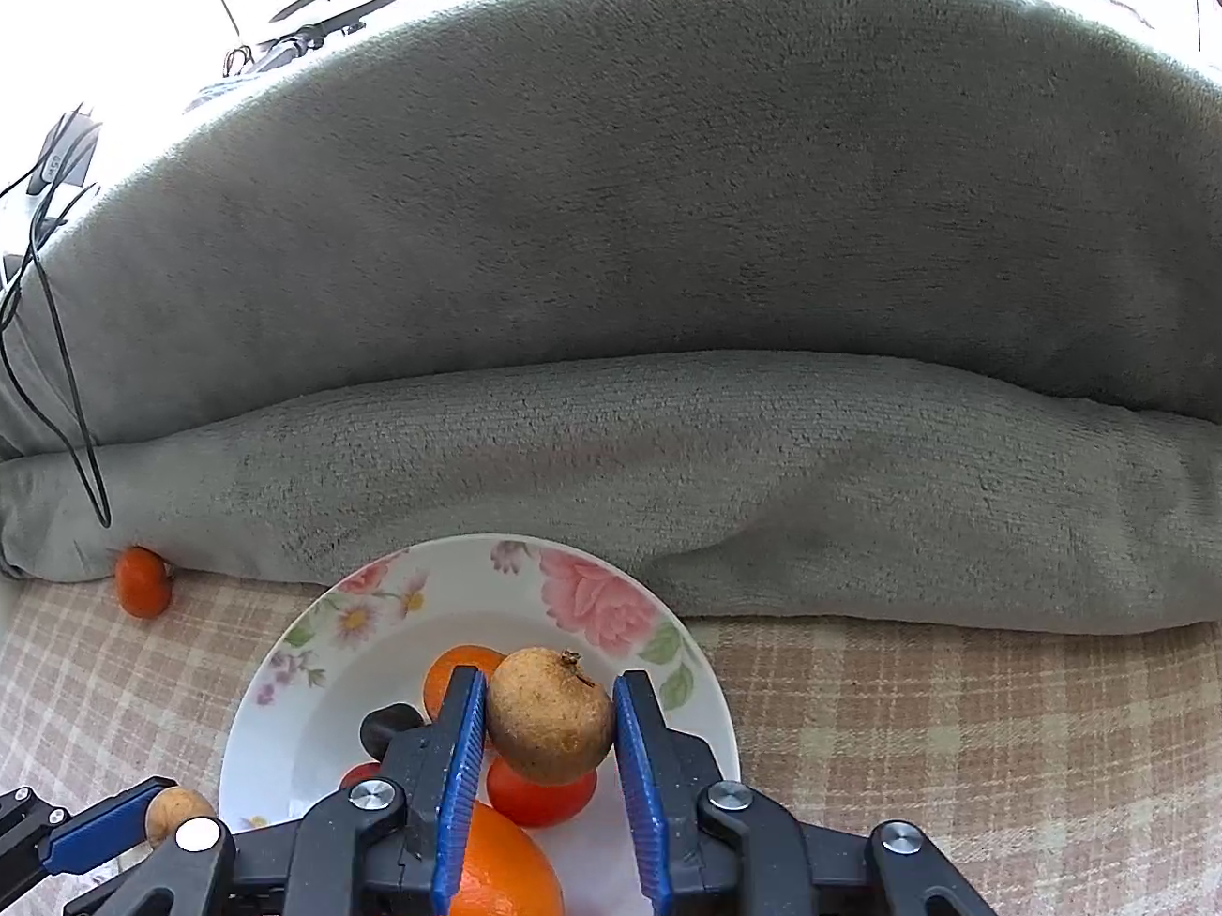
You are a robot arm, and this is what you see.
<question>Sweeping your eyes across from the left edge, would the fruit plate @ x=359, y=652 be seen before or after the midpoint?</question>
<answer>before</answer>
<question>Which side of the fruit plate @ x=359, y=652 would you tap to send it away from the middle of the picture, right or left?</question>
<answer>right</answer>
